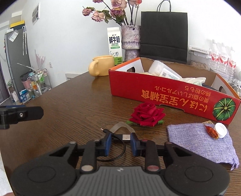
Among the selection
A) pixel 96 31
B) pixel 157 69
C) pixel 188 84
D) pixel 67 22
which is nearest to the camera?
pixel 188 84

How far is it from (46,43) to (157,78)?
1667 millimetres

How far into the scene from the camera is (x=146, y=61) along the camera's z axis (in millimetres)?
418

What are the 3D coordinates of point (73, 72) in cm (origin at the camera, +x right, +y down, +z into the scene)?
(-51.2, -39.9, 109.8)

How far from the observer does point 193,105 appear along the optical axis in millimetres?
202

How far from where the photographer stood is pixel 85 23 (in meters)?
0.718

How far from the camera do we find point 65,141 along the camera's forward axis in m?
0.174

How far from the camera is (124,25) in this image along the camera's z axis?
0.491m

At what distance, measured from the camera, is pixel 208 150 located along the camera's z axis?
0.375ft

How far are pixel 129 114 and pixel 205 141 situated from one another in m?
0.154

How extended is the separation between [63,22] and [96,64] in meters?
0.968

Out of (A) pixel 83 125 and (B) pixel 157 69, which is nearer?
(A) pixel 83 125

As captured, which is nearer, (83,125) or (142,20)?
(83,125)

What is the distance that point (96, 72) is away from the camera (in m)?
0.440

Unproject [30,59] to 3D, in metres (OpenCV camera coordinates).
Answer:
(-1.922, -1.062, 1.635)

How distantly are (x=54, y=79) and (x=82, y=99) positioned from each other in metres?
1.476

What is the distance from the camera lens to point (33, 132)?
190mm
